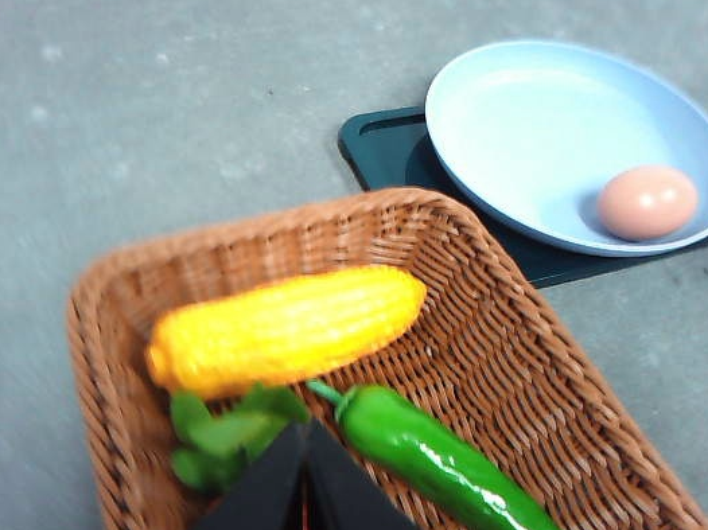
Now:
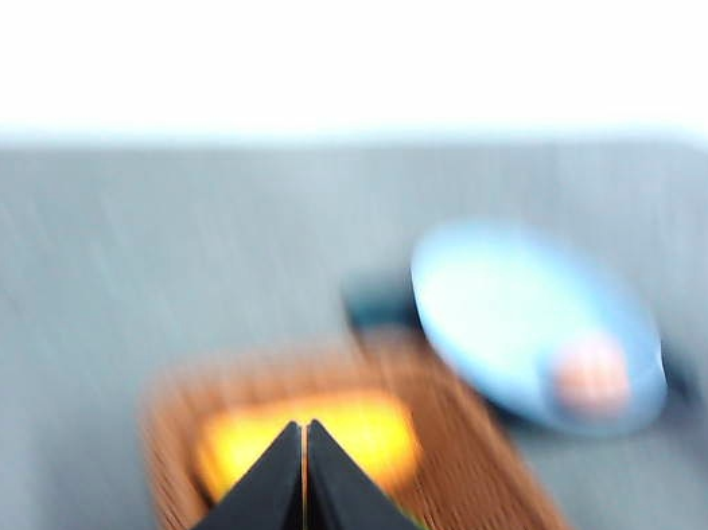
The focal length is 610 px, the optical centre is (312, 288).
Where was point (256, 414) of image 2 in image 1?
[226, 292]
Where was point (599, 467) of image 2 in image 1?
[655, 306]
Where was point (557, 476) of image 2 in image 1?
[603, 322]
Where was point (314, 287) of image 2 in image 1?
[299, 115]
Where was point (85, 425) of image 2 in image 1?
[28, 314]
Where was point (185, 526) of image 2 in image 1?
[128, 448]
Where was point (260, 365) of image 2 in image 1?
[222, 226]
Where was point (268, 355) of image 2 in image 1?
[246, 208]
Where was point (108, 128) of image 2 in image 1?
out of view
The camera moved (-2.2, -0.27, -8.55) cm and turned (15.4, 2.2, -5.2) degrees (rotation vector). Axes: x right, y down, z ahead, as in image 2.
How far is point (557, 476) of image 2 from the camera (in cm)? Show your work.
In image 1: (603, 322)
Lens distortion: small
Corrected for the turn = (603, 322) rotated by (-15.4, -2.2, 5.2) degrees = (579, 518)
Shift in y = 518 - 476 = 42 px
Pixels from centre = 518 - 288 = 230 px
Depth = (focal length * move down - pixels from centre * move ahead) / shift = (610 * (-0.27) - 230 * (-8.55)) / 42 = (-164.7 - (-1966.5)) / 42 = 1801.8 / 42 = 42.9 cm
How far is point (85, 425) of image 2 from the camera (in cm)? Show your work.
In image 1: (28, 314)
Lens distortion: small
Corrected for the turn = (28, 314) rotated by (-15.4, -2.2, 5.2) degrees = (-23, 457)
Shift in x = -23 - 85 = -108 px
Pixels from centre = -23 - 312 = -335 px
Depth = (focal length * move right - pixels from centre * move ahead) / shift = (610 * (-2.2) - (-335) * (-8.55)) / (-108) = (-1342 - 2864.25) / (-108) = -4206.25 / (-108) = 38.9 cm
